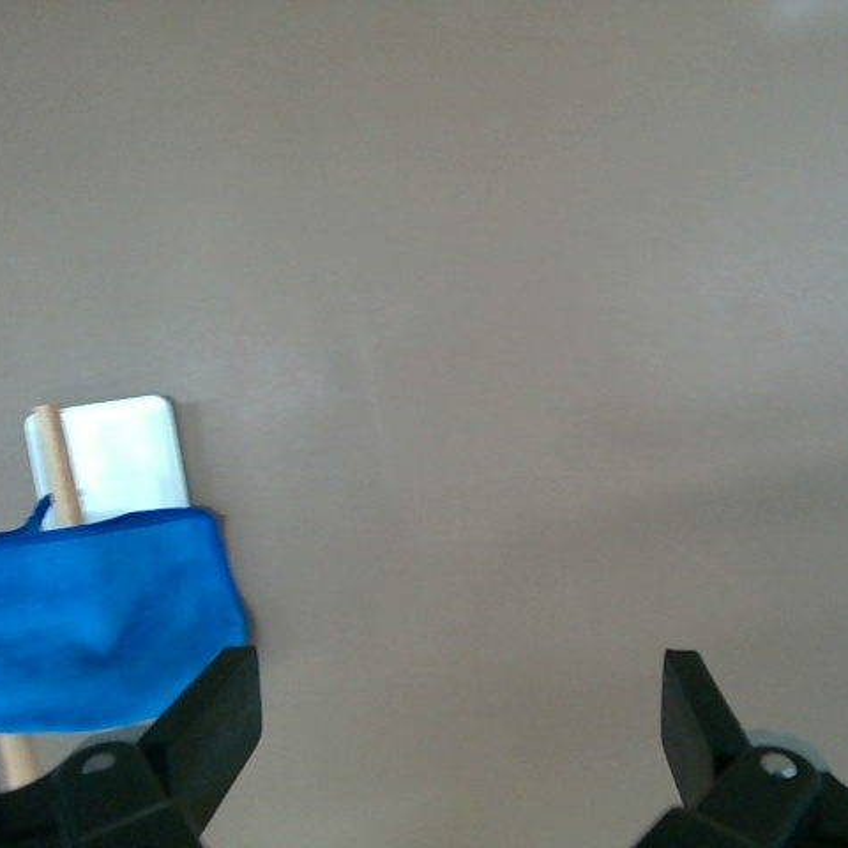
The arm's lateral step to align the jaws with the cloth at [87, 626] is 25.0 cm left.
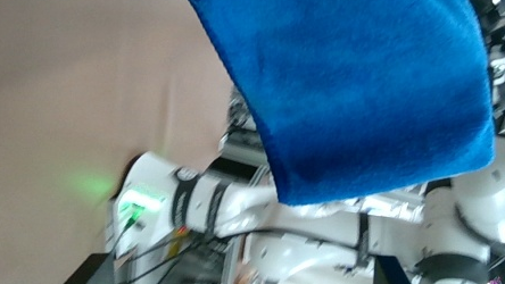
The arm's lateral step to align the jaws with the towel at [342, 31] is 4.4 cm right.
